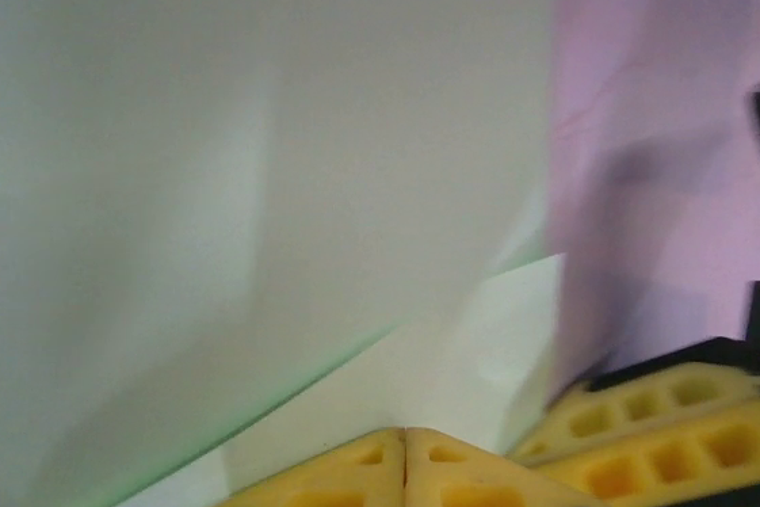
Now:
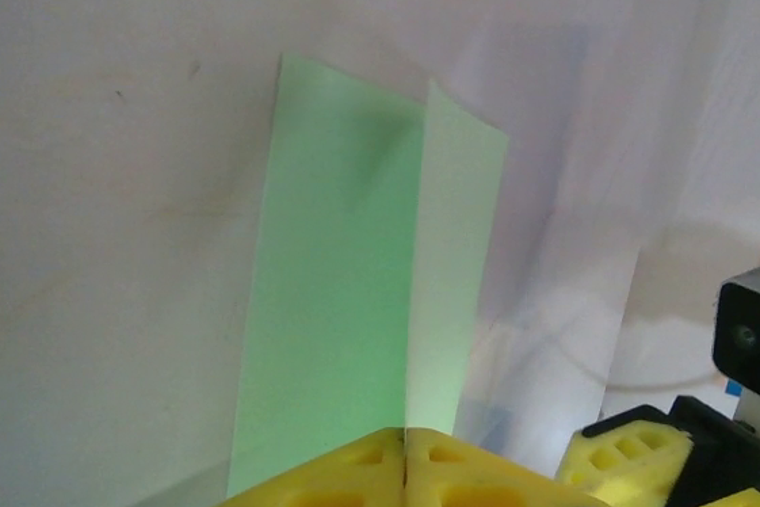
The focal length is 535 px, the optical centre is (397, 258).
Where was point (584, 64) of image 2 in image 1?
out of view
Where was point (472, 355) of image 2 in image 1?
[580, 128]
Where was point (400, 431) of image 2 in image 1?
on the gripper
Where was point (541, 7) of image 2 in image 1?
out of view
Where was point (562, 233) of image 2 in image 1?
out of view
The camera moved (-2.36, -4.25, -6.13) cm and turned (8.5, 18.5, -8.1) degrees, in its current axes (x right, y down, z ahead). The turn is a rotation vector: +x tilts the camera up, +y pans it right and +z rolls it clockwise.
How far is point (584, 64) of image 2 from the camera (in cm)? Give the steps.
Same point in image 1: out of view, so can't triangulate
Depth ≈ 23.0 cm
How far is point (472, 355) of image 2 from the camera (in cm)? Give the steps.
Same point in image 1: (580, 128)
Lens distortion: small
With the camera's turn undone = (580, 128) rotated by (-8.5, -18.5, 8.1) degrees = (409, 228)
Parallax in y = 228 - 355 = -127 px
Pixels from centre = 228 - 258 = -30 px
Depth = (focal length * move down - pixels from centre * move ahead) / parallax = (535 * (-4.25) - (-30) * (-6.13)) / (-127) = (-2273.75 - 183.9) / (-127) = -2457.65 / (-127) = 19.4 cm
